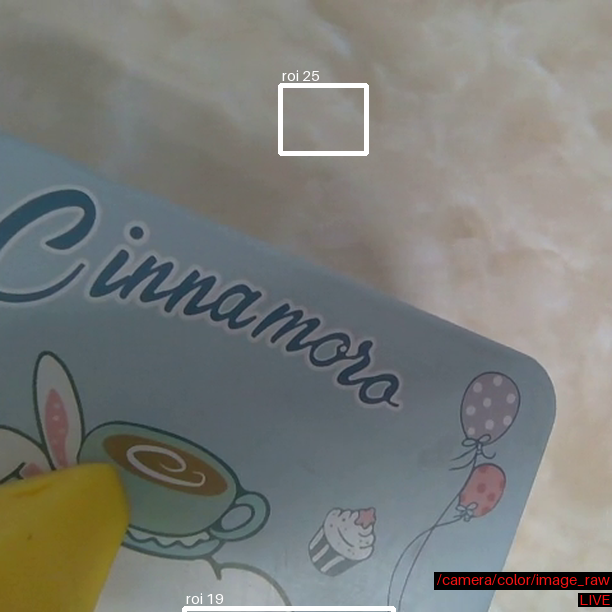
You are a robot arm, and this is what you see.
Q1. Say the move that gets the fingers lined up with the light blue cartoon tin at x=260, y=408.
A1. 2.1 centimeters to the left, 1.2 centimeters up

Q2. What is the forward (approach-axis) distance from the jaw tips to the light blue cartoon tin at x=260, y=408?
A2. 1.0 centimeters

